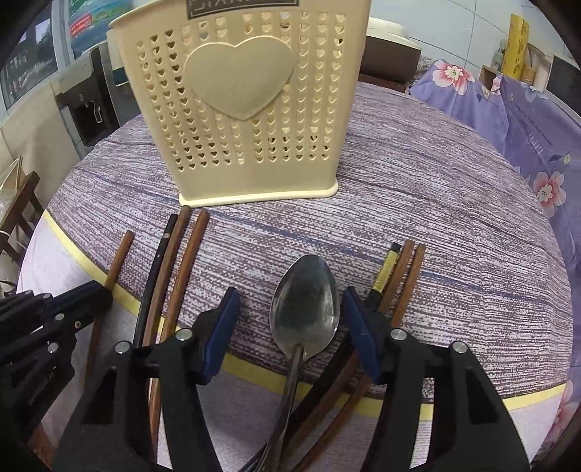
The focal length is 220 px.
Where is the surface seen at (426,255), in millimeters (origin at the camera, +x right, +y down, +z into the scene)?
(100, 15, 141)

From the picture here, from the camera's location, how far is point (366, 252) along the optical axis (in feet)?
0.469

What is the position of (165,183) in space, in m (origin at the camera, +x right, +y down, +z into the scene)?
(-0.121, -0.049, 0.188)

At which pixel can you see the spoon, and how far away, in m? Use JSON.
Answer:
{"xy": [304, 301], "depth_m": 0.109}

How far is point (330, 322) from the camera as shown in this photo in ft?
0.348

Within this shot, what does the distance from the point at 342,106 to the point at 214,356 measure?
14.0 centimetres

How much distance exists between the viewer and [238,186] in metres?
0.160

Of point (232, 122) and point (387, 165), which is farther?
point (387, 165)

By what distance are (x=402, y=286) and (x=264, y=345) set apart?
0.299 ft

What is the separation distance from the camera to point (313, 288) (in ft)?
0.363

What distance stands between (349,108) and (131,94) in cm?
90.2

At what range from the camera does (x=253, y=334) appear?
113mm

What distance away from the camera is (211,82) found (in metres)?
0.092

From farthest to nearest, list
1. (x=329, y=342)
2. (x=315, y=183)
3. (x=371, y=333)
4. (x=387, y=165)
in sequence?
1. (x=387, y=165)
2. (x=315, y=183)
3. (x=329, y=342)
4. (x=371, y=333)

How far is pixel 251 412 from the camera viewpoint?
0.086 meters

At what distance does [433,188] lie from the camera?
184 mm

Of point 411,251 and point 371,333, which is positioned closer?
point 371,333

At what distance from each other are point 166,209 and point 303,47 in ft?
0.519
